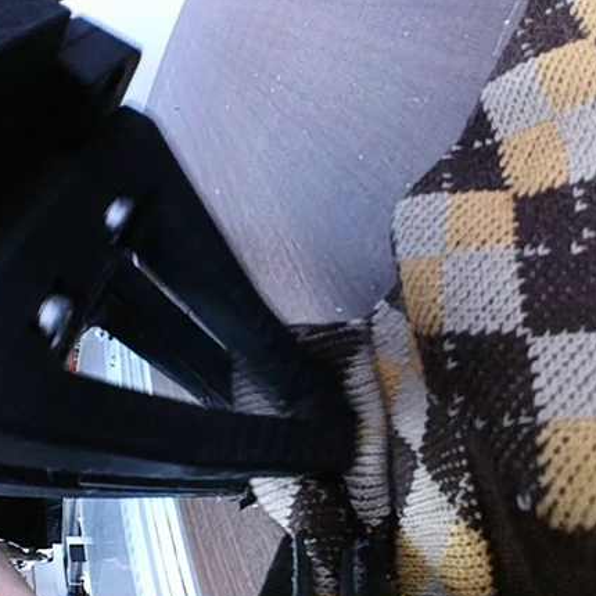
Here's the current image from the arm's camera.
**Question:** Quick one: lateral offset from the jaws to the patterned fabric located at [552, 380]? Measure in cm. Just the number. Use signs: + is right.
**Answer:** 2.8

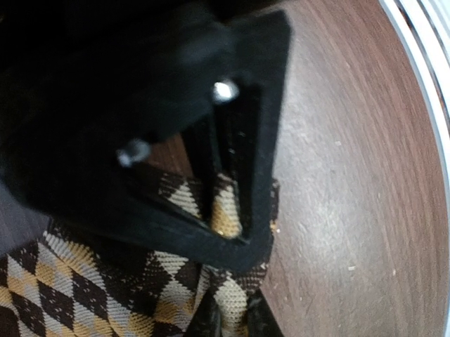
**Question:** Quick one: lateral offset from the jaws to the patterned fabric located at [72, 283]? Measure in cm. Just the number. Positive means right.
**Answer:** -8.2

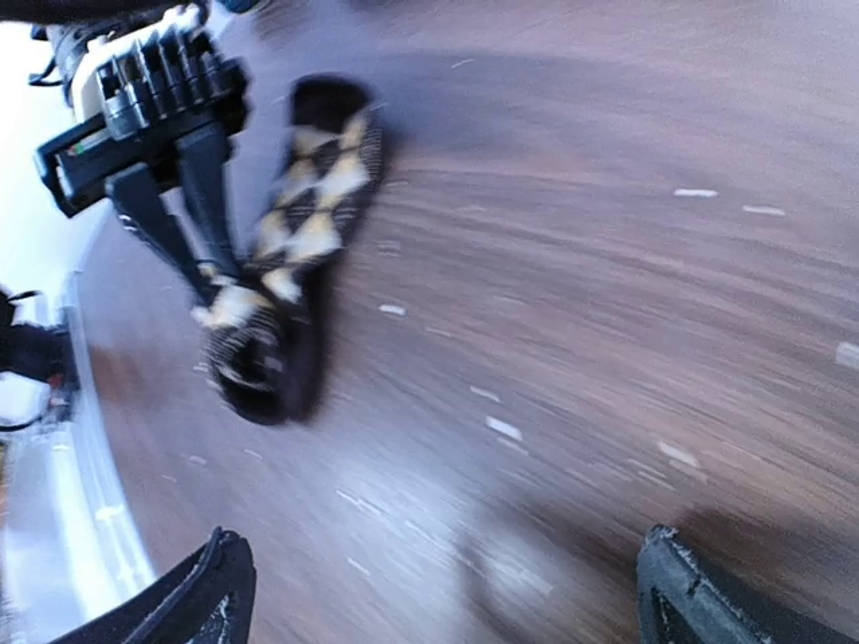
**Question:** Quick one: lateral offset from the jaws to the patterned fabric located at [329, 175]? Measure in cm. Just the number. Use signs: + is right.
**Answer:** -5.3

